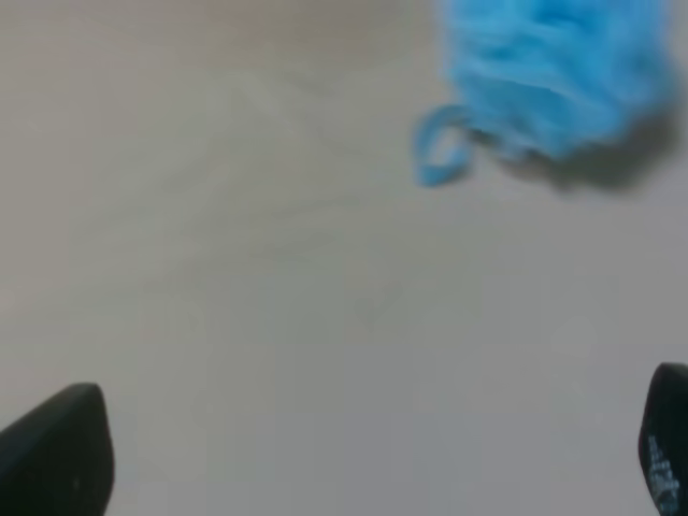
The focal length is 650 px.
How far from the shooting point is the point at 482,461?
0.33 m

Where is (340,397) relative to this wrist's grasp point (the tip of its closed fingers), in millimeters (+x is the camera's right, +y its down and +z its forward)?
(-9, 42, 223)

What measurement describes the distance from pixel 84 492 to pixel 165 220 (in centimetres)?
29.7

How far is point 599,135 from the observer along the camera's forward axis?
368 mm

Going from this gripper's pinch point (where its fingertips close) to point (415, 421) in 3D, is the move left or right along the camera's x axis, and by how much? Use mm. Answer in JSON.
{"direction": "right", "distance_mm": 31}

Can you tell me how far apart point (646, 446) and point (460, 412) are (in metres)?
0.23

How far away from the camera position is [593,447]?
33.8cm

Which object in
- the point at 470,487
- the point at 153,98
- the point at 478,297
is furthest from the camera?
the point at 153,98

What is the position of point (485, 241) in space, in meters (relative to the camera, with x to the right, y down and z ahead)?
(0.081, -0.012, 0.390)

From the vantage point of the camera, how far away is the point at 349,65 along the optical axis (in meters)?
0.45

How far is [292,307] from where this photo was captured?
369 mm

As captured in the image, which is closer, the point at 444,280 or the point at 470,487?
the point at 470,487

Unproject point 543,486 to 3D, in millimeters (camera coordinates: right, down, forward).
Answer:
(97, 112, 329)

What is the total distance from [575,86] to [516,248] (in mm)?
96

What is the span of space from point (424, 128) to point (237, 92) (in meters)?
0.13

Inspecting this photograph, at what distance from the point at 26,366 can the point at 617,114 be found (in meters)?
0.35

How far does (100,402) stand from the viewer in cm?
11.8

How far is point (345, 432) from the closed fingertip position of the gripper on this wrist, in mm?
222

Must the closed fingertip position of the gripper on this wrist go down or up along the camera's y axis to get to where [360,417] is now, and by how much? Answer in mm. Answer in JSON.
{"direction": "down", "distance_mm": 51}

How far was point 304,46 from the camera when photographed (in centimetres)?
45.7

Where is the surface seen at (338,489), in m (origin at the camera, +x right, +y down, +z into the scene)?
(-0.006, 0.113, 0.325)

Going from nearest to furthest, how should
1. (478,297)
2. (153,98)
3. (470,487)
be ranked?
(470,487)
(478,297)
(153,98)

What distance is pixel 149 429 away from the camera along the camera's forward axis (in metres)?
0.34

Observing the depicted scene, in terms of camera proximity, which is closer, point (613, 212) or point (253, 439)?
point (253, 439)

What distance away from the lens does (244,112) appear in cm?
43.0

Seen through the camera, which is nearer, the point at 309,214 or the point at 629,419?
the point at 629,419

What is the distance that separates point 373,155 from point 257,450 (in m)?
0.19
